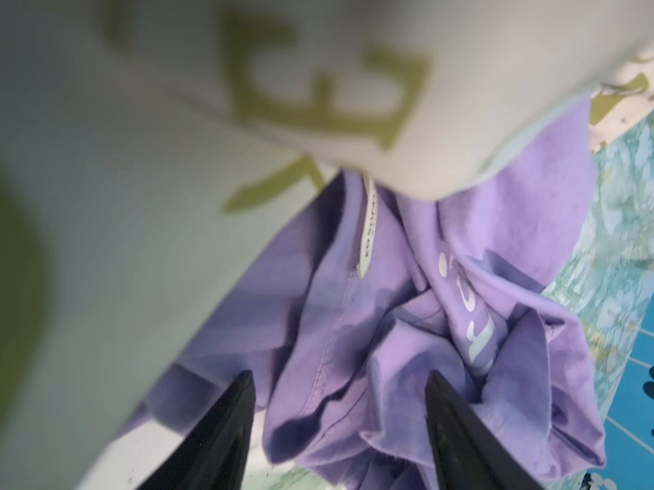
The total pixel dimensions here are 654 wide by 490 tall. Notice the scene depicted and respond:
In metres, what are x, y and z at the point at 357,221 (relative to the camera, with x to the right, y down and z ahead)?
(0.012, -0.009, 0.099)

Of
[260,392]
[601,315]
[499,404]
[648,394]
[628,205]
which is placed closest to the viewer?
[260,392]

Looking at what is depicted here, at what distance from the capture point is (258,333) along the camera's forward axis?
0.098 metres

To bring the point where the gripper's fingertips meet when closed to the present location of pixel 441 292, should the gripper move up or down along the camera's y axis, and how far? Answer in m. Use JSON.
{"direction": "up", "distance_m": 0.026}

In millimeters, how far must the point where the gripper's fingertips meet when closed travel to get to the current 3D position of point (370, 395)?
27

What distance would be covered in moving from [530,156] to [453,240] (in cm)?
4.3

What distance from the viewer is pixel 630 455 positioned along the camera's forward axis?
1.616 ft

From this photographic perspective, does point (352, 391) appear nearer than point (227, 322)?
No

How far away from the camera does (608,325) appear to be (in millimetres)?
378

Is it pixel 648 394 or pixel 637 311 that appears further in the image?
pixel 648 394

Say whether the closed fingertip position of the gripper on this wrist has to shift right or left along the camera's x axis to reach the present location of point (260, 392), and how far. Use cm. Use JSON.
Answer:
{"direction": "left", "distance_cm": 2.8}

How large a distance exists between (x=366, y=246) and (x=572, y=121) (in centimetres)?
8.9

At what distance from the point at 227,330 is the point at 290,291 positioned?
23 millimetres

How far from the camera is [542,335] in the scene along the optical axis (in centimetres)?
15.2

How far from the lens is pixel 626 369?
51.1 cm

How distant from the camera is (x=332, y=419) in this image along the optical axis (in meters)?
0.127

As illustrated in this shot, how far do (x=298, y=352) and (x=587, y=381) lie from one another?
0.215 m

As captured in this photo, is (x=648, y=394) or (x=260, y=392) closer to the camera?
(x=260, y=392)

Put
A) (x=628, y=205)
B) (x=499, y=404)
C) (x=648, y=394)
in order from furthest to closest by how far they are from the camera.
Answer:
(x=648, y=394), (x=628, y=205), (x=499, y=404)

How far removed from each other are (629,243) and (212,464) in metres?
0.513

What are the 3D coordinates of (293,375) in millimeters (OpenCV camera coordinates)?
(-12, 47, 110)

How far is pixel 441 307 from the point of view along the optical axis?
0.130 meters

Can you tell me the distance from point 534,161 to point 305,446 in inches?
5.59

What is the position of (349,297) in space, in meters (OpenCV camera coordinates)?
(0.009, 0.019, 0.110)

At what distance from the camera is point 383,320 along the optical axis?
124mm

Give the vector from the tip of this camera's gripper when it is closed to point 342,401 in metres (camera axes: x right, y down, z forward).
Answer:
(0.004, 0.019, 0.029)

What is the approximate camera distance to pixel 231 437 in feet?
0.267
